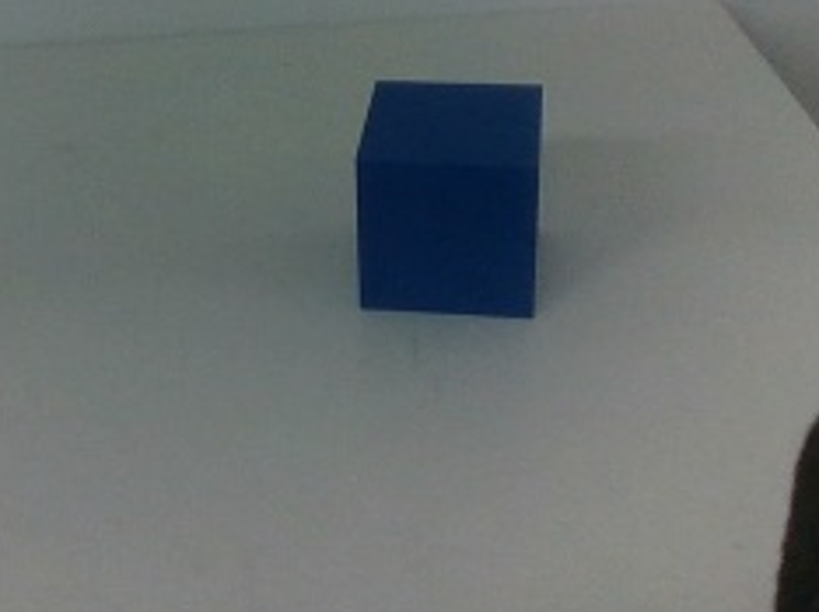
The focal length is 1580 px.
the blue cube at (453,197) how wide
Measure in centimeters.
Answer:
approximately 5 cm
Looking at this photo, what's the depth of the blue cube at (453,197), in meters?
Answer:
approximately 0.44 m
